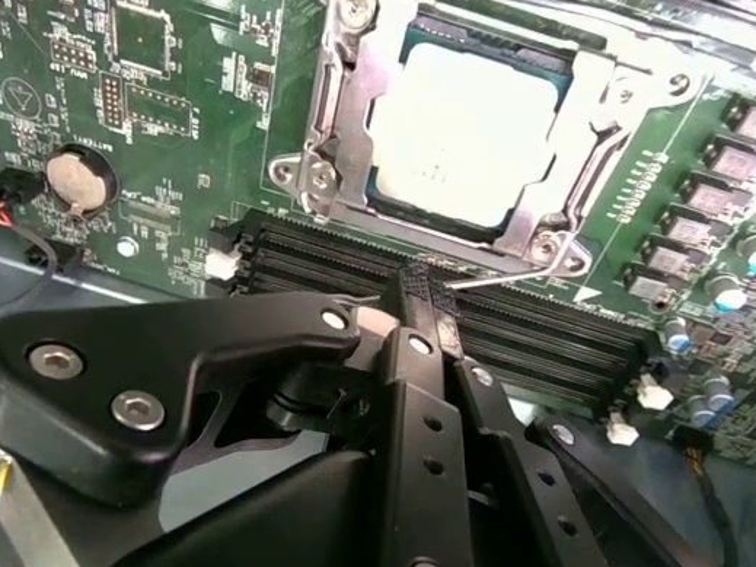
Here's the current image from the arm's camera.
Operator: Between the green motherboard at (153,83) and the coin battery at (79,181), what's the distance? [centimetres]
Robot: Approximately 4.3 centimetres.
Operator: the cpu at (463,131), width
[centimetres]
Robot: Approximately 4.8 centimetres.
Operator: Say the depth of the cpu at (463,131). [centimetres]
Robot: Approximately 15.2 centimetres.
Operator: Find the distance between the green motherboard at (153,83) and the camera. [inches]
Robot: Approximately 6.6 inches.
